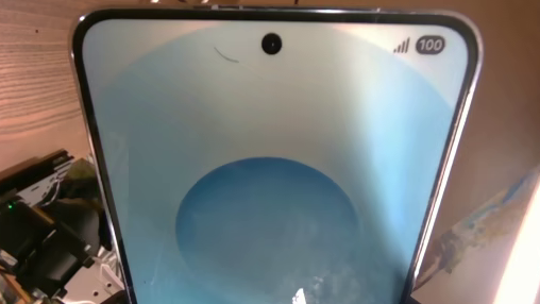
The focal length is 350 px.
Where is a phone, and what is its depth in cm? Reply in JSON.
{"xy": [275, 116], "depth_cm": 7.0}
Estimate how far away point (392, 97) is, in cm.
6.7
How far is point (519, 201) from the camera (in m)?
2.210
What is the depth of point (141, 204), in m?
0.079
